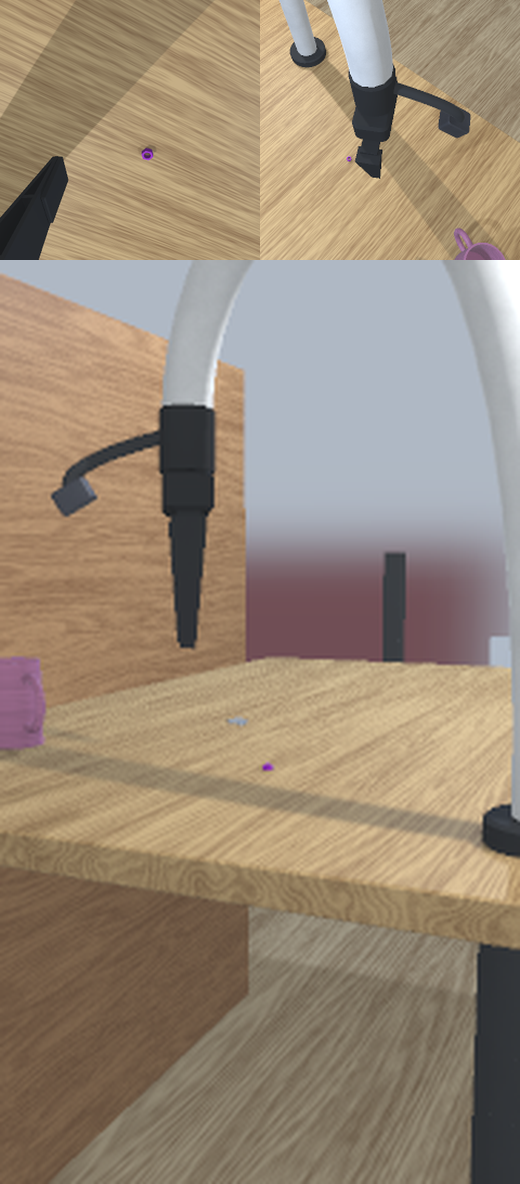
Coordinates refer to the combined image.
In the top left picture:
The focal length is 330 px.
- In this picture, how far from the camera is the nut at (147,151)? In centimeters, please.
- About 29.8 cm
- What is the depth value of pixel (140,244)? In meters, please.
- About 0.370 m
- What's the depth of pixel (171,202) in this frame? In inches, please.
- About 13.2 in
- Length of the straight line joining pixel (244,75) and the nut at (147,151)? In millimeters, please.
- About 108 mm
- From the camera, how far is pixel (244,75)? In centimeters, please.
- About 25.7 cm
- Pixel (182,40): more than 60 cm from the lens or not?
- No
